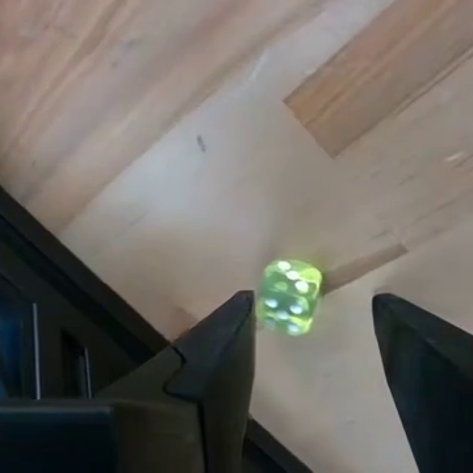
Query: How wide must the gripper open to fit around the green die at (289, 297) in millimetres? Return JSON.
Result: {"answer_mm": 14}
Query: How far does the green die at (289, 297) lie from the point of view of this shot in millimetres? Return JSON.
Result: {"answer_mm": 105}
